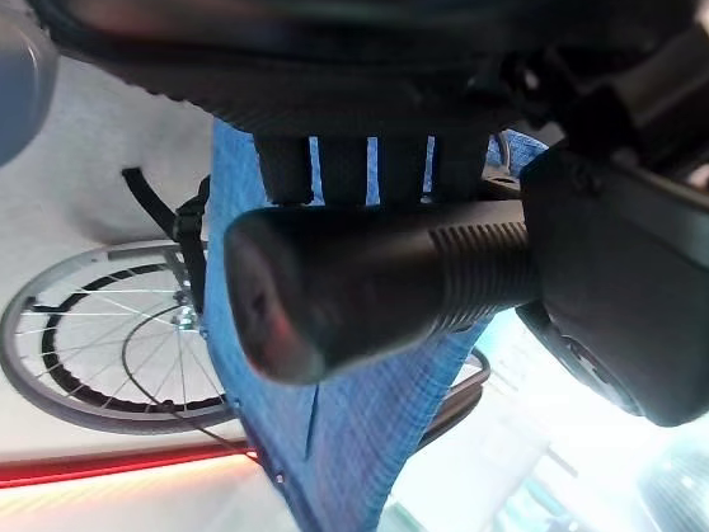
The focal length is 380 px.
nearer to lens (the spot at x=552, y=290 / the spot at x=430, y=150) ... the spot at x=552, y=290
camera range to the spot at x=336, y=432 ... 241 millimeters
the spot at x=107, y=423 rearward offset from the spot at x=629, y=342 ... 501 millimeters
